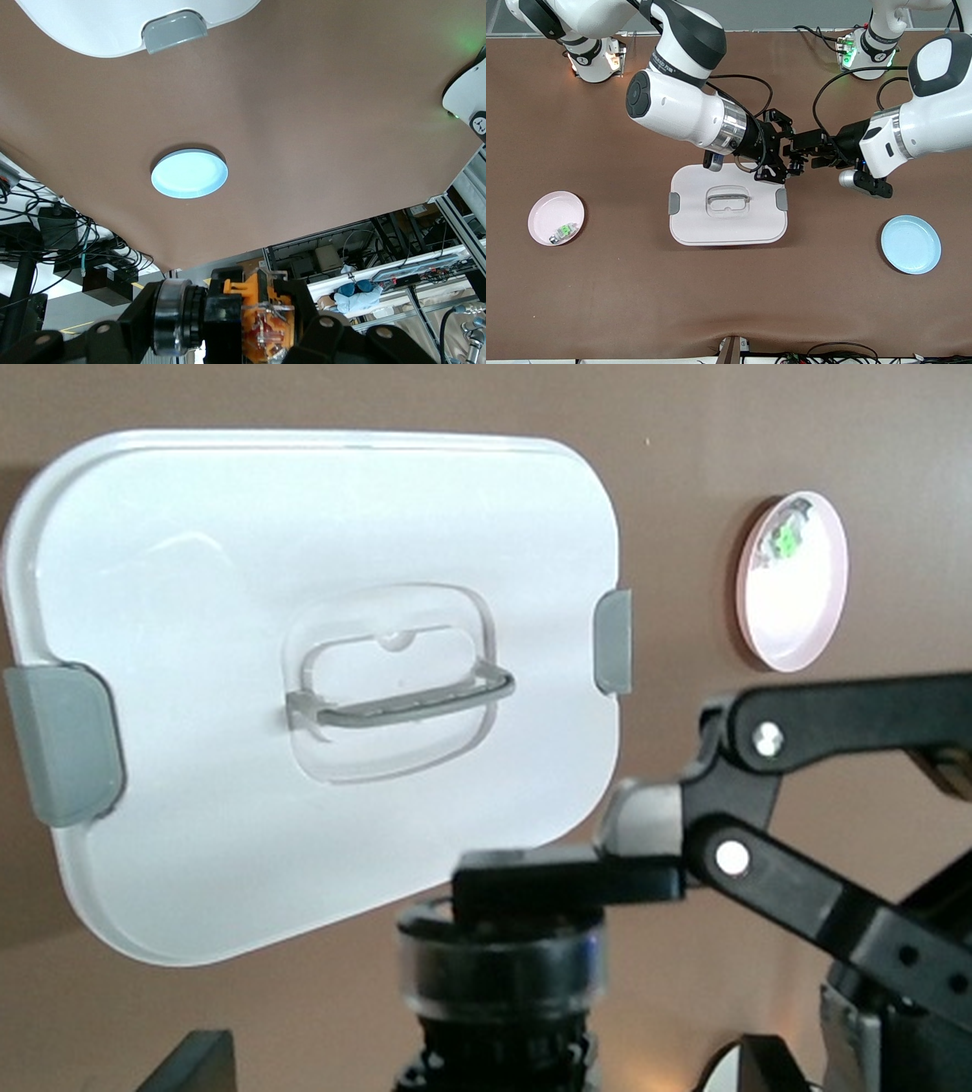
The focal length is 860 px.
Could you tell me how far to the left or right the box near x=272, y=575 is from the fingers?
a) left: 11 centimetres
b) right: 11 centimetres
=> a)
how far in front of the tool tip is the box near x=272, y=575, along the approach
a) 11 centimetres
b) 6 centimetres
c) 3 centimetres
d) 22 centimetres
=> d)
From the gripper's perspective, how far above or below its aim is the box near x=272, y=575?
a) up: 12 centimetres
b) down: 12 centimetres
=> a)
